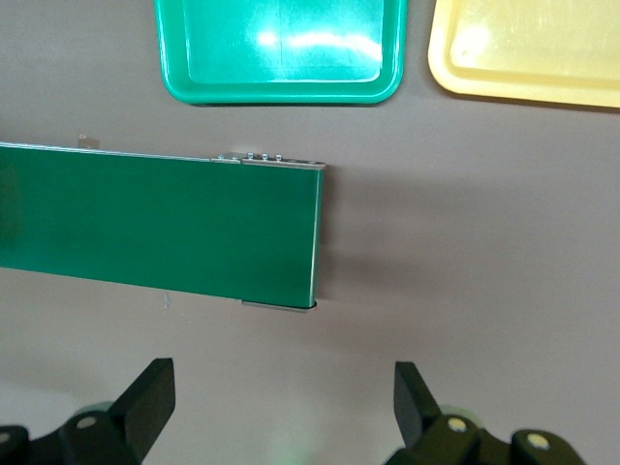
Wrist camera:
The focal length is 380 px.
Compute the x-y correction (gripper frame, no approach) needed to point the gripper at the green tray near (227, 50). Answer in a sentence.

In the end effector's frame, pointing the fingers straight at the green tray near (227, 50) calls for a shift of 79 mm left and 229 mm up.

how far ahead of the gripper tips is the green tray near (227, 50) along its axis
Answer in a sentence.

In the gripper's forward direction, the gap from the tips to the green tray near (227, 50) measures 269 mm.

